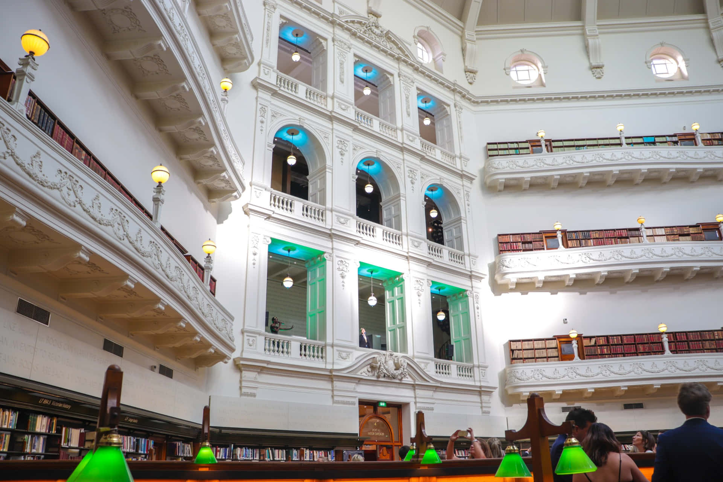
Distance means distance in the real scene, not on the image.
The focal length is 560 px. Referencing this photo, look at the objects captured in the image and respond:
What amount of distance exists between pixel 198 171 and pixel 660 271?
16264 mm

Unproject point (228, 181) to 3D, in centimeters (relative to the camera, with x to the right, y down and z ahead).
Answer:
(-304, -136, 1270)

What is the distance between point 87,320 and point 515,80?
67.7 feet

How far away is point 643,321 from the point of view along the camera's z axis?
2009 centimetres

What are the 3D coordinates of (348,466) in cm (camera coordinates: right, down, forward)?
(-11, 194, 478)

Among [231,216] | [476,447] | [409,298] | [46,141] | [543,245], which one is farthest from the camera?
[543,245]

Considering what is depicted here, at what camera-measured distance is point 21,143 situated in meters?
5.22

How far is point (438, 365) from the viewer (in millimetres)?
17406

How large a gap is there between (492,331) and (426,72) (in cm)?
983

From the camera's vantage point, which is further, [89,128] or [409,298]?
[409,298]

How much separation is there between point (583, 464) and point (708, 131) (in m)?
23.9

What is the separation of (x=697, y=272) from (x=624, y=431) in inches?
256

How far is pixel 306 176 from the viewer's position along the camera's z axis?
2081 cm

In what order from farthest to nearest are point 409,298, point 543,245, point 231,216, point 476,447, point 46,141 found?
point 543,245, point 409,298, point 231,216, point 476,447, point 46,141

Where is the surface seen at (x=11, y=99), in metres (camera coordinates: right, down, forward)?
(-3.64, -1.47, 5.79)

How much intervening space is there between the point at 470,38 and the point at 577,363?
13644mm

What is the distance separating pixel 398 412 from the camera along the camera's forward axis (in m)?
16.0

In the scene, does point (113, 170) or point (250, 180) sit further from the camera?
point (250, 180)

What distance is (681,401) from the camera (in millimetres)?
3488

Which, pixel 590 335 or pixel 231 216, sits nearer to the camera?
pixel 231 216

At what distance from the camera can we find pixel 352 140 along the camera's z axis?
17.6 metres

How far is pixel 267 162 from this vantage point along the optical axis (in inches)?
602

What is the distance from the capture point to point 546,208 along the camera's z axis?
853 inches
